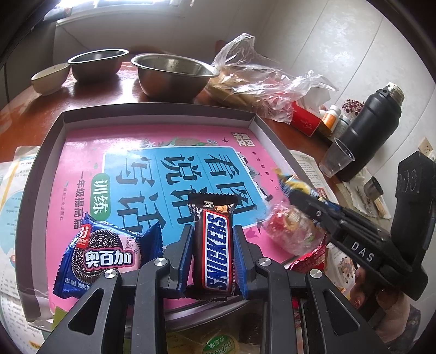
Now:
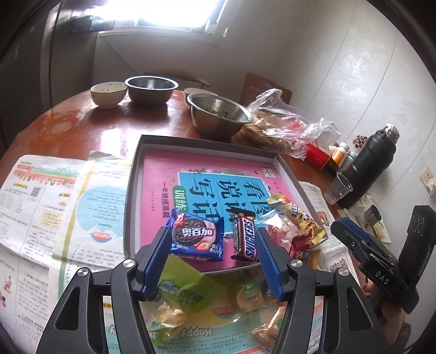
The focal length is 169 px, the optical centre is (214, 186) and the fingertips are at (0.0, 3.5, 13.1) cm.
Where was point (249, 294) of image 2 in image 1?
[215, 353]
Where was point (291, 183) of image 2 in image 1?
[278, 152]
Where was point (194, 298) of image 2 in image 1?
out of view
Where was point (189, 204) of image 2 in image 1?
[112, 202]
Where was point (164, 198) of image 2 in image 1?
[78, 197]
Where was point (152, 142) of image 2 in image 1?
[77, 118]
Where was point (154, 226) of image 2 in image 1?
[61, 245]
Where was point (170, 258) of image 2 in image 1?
[58, 312]
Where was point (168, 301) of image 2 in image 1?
out of view
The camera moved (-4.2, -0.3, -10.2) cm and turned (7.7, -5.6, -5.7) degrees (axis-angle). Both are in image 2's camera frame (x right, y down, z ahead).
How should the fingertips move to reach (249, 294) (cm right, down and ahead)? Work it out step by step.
Match in image 1: (215, 353)
Lens distortion: too large to triangulate
Depth: about 15.3 cm
Right of the camera: about 3.8 cm
Down from the camera: about 11.7 cm
From the fingertips = (right, down, depth) - fingertips = (3.8, 11.7, 15.3) - (0.0, 3.5, 13.1) = (3.8, 8.2, 2.2) cm
Between the fingers? no
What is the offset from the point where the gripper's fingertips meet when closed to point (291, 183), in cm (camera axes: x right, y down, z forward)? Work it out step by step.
Match in image 1: (278, 152)
Lens distortion: small
Without the rotation = (278, 152) rotated by (-7.7, 5.6, 5.7) degrees = (299, 182)
Shift in x = 299 - 291 = 8 px, too small to triangulate
Depth: about 33.1 cm
Right of the camera: about 16.3 cm
Down from the camera: about -0.5 cm
From the fingertips = (right, down, depth) - fingertips = (16.3, -0.5, 33.1) - (0.0, 3.5, 13.1) = (16.3, -4.0, 20.0) cm
Between the fingers? no
